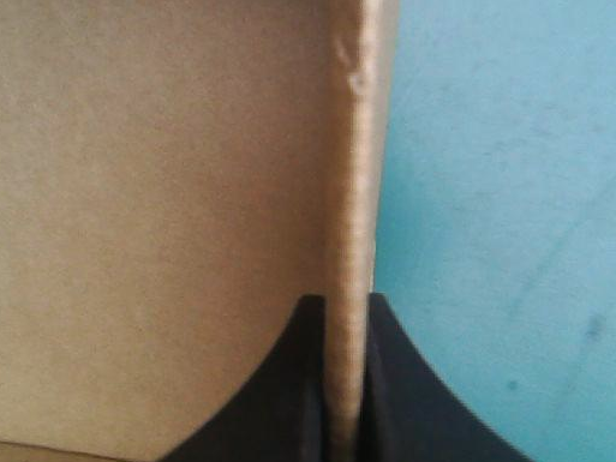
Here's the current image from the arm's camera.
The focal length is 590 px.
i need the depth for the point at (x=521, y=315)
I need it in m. Approx. 0.228 meters.
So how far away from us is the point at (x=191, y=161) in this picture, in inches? Approx. 7.3 inches.
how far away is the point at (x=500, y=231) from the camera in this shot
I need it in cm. Approx. 22.2 centimeters.
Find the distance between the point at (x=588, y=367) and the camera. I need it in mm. Approx. 230 millimeters.
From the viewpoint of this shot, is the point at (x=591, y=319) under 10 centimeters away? No.
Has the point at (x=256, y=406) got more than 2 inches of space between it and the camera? Yes.
